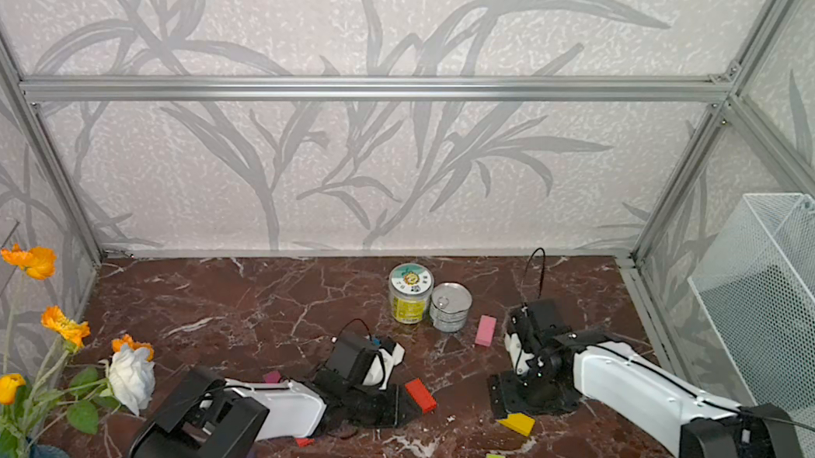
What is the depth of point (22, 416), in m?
0.694
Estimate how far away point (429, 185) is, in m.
1.145
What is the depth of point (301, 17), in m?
0.896
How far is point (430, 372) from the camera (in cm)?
104.7
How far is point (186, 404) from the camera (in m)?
0.563
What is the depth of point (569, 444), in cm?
95.7
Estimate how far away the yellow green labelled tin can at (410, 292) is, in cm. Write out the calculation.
Opposite edges: (410, 260), (410, 325)
Physical size ~ 12.6 cm
Size in pixels = 325 - 260 = 65 px
Focal length ~ 570 px
Distance from the camera = focal length * physical size / size in pixels = 570 * 12.6 / 65 = 110.5 cm
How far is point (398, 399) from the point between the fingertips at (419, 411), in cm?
10.9
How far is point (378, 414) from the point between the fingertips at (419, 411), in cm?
11.5
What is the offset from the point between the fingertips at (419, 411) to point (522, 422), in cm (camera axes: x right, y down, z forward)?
17.7, 2.2, 1.8
